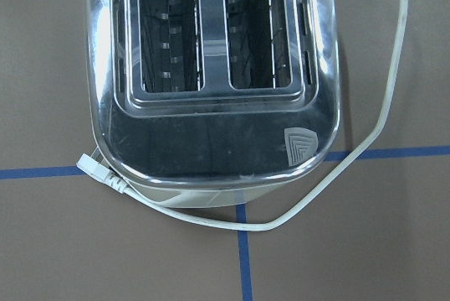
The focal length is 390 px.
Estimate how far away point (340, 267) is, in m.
0.402
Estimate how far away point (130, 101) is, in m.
0.231
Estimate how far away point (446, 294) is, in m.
0.399
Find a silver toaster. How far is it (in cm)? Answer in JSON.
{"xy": [208, 85], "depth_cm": 23.1}
